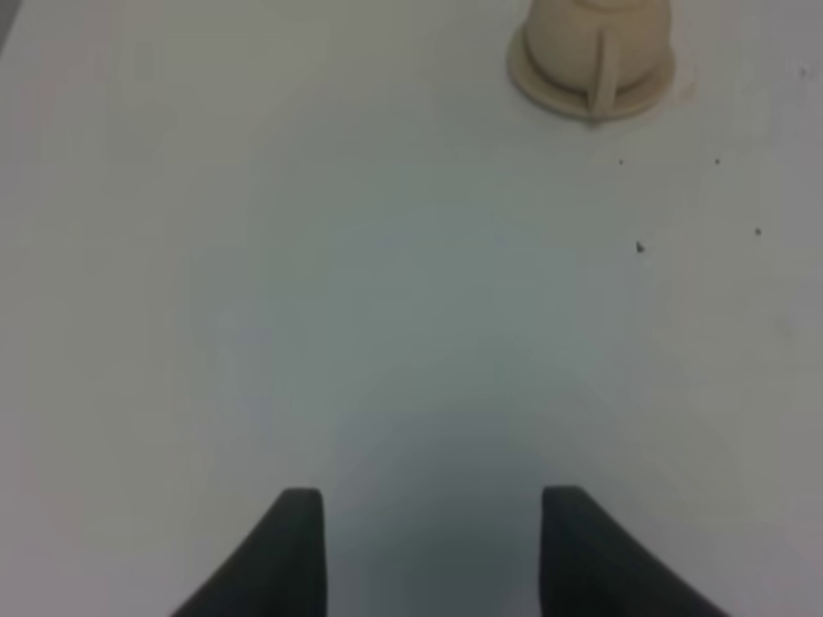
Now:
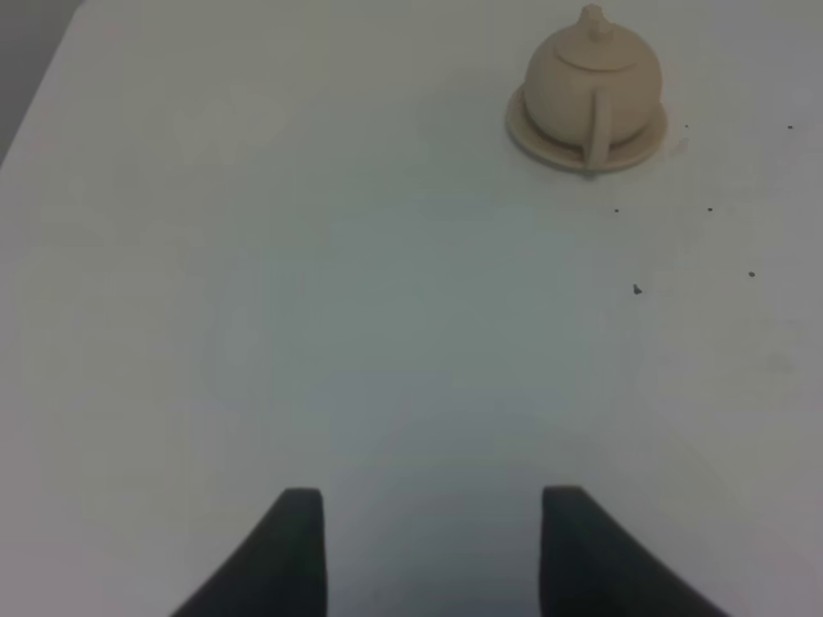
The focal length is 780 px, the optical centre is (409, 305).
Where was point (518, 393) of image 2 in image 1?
[516, 354]
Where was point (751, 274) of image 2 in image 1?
[756, 231]
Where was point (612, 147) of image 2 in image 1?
[619, 92]
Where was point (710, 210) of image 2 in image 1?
[716, 162]
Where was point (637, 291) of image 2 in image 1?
[639, 248]
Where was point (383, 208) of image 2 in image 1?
[378, 157]
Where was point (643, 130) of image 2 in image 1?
[651, 73]
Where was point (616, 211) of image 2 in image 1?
[621, 161]
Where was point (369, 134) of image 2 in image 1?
[363, 75]
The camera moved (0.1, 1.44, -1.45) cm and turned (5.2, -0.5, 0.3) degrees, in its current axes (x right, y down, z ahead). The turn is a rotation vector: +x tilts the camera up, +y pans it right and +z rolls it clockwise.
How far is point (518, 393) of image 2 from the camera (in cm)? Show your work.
Same point in image 1: (516, 354)
Lens distortion: small
Without the rotation = (516, 354) rotated by (-5.2, 0.5, -0.3) degrees = (524, 425)
Parallax in y = 425 − 393 = 32 px
Pixels from centre = 425 − 305 = 120 px
Depth = (focal length × move down − pixels from centre × move ahead) ÷ parallax = (780 × 1.44 − 120 × (-1.45)) ÷ 32 = (1123.2 − (-174)) ÷ 32 = 1297.2 ÷ 32 = 40.5 cm
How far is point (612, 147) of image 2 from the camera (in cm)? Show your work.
Same point in image 1: (619, 92)
Lens distortion: small
Without the rotation = (619, 92) rotated by (-5.2, 0.5, -0.3) degrees = (621, 165)
Parallax in y = 165 − 147 = 18 px
Pixels from centre = 165 − 305 = -140 px
Depth = (focal length × move down − pixels from centre × move ahead) ÷ parallax = (780 × 1.44 − (-140) × (-1.45)) ÷ 18 = (1123.2 − 203) ÷ 18 = 920.2 ÷ 18 = 51.1 cm
